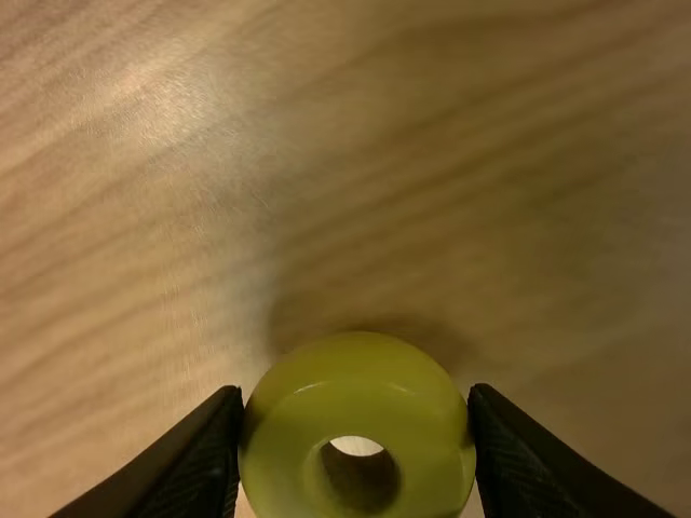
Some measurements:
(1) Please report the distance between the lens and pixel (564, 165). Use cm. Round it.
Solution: 9
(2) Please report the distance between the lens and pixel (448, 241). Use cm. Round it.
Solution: 10
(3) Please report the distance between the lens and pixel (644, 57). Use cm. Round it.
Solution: 9
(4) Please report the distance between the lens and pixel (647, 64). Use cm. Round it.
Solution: 9
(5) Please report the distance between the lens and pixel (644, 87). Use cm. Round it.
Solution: 9
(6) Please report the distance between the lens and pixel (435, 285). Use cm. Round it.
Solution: 10
